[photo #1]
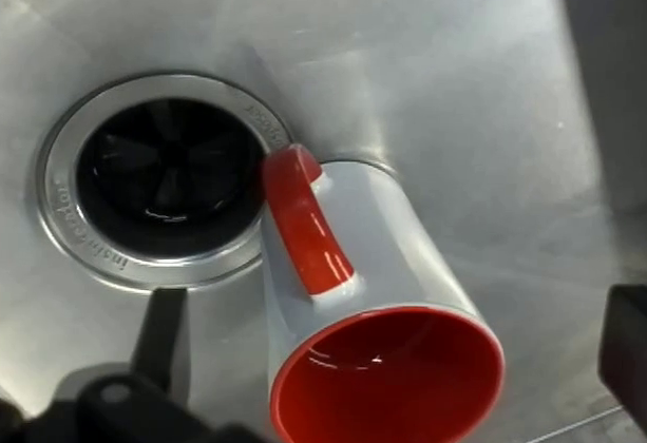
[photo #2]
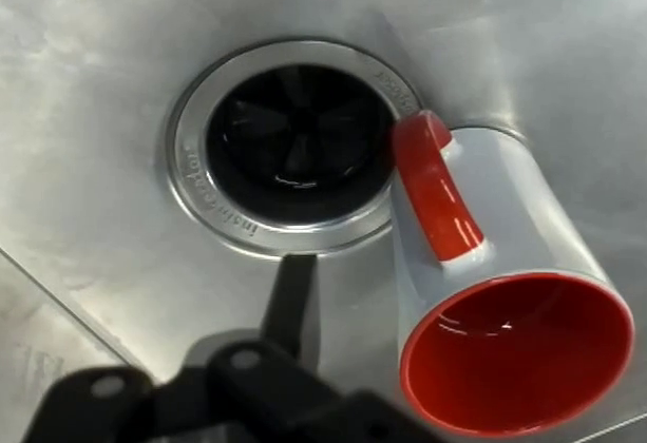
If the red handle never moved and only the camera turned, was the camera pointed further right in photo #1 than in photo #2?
Yes.

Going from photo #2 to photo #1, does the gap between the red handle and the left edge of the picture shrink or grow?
Shrink.

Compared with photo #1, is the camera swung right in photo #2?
No.

